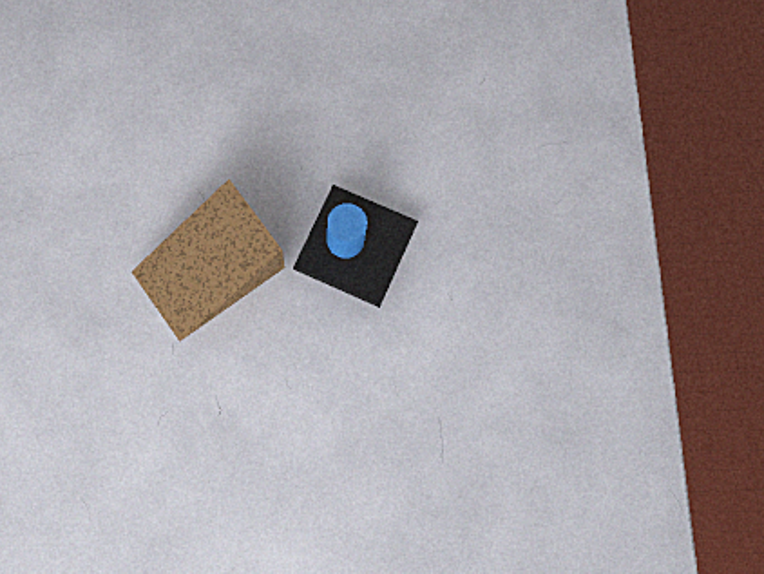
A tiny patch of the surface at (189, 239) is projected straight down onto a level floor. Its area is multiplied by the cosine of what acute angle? Approx. 27 degrees
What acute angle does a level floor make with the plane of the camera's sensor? Approx. 14 degrees
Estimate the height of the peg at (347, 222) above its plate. Approx. 4 cm
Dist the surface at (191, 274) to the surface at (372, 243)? Approx. 13 cm
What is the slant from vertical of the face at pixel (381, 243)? Approx. 90 degrees
